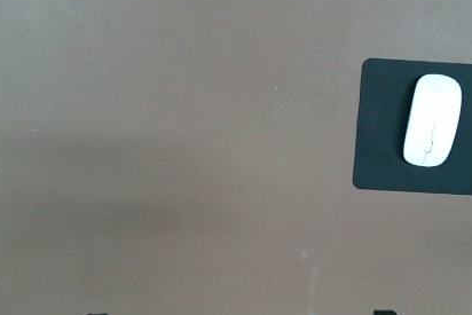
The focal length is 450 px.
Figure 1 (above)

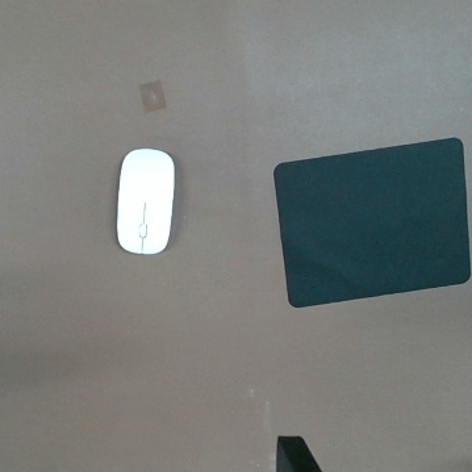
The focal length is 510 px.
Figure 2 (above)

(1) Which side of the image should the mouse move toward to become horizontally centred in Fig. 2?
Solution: right
